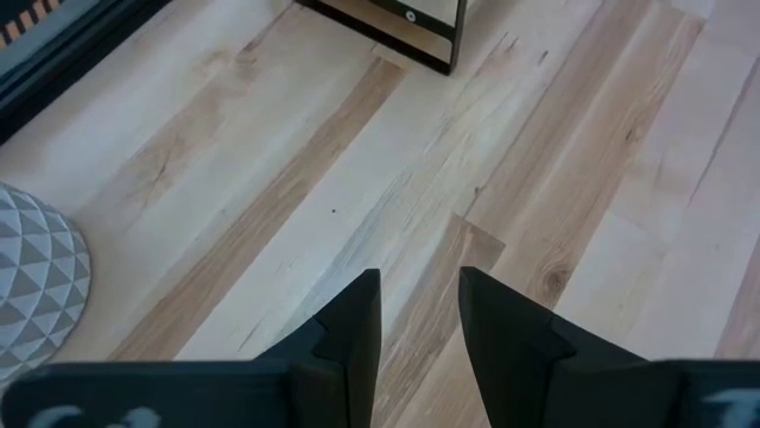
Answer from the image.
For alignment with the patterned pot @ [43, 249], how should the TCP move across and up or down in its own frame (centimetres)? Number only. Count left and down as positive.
[20.6, 3.6]
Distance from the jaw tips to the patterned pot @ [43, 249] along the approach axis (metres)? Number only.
0.102
